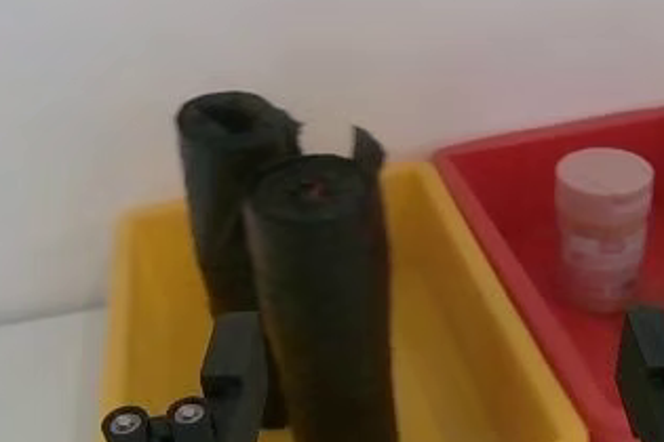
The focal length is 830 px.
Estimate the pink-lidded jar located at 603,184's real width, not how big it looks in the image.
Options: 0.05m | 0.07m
0.05m
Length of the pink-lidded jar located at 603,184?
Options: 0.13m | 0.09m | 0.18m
0.09m
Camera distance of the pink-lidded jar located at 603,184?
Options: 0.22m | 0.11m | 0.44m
0.44m
